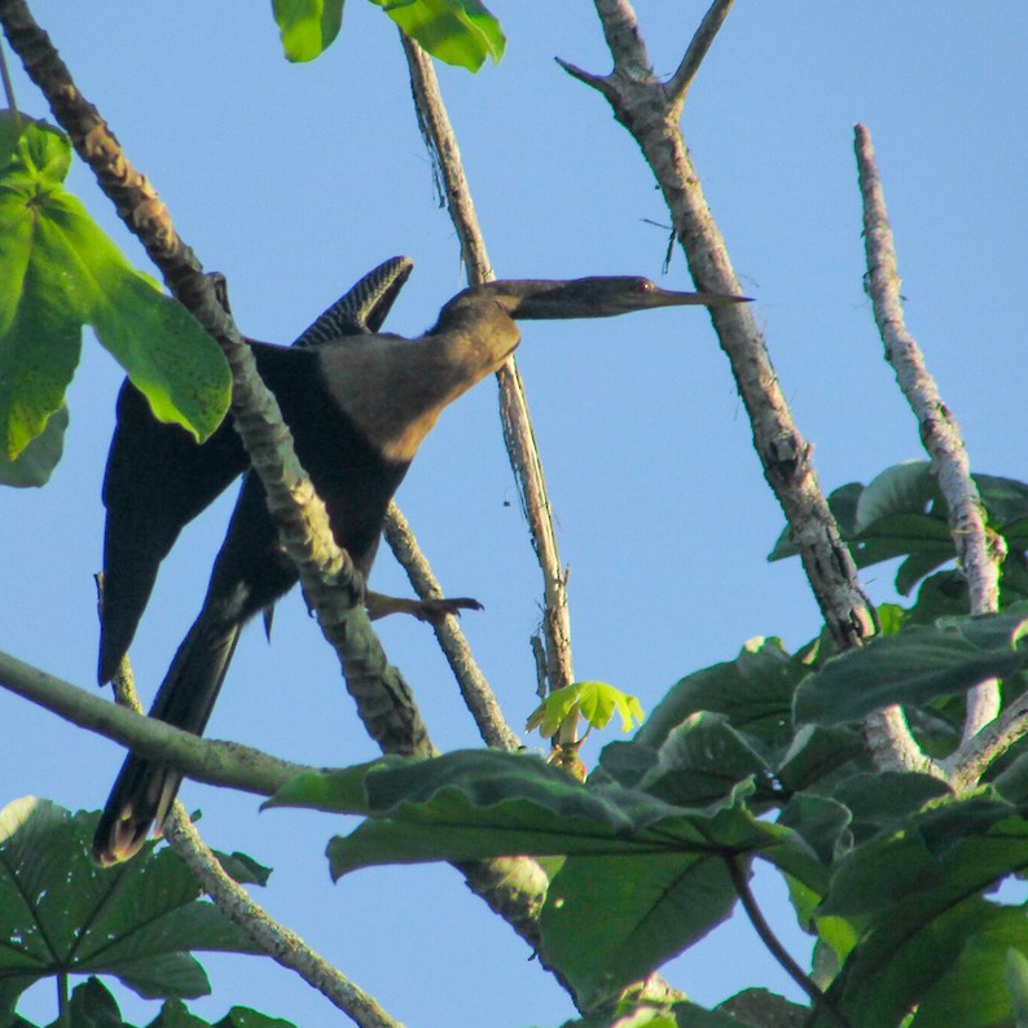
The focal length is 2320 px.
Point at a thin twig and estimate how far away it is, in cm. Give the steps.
Pixel: (931, 421)
Endpoints: (856, 128), (996, 711)
Span in pixels = √((996 - 856)² + (711 - 128)²) = 600 px
Actual span ≈ 51.4 cm
Depth = focal length × actual span / span in pixels = 2320 × 51.4 / 600 = 198.7 cm
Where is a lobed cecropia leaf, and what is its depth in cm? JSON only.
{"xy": [12, 923], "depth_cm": 190.7}
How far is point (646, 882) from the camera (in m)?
1.475
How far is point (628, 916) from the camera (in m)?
1.493
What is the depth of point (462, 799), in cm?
135.0
